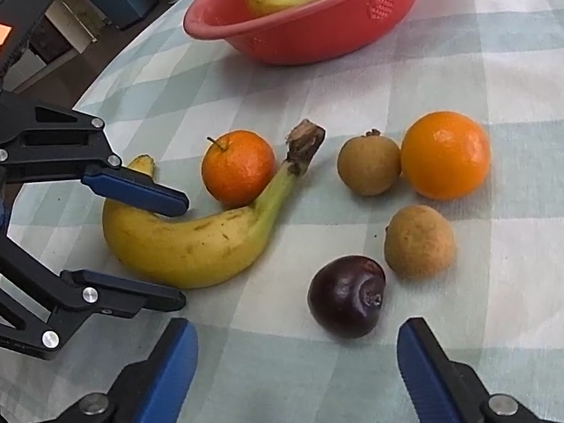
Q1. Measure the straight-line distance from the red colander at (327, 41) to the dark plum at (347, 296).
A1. 16.0 centimeters.

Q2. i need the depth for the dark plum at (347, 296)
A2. 13.7 centimeters.

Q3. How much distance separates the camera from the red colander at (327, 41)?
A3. 22.5 centimeters.

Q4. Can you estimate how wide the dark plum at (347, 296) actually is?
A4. 2.7 centimeters.

